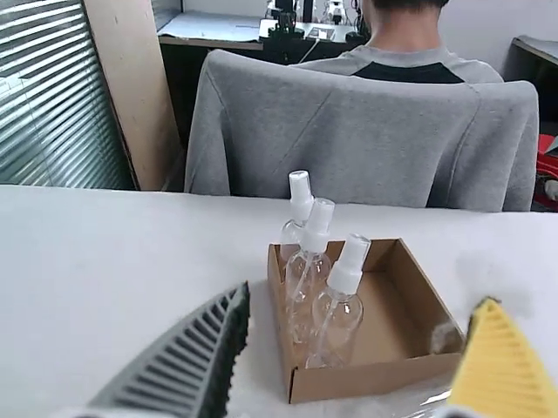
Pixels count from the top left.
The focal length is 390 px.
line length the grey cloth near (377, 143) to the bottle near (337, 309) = 29 cm
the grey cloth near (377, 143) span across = 18 cm
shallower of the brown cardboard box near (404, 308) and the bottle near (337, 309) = the bottle
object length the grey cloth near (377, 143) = 51 cm
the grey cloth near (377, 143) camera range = 53 cm
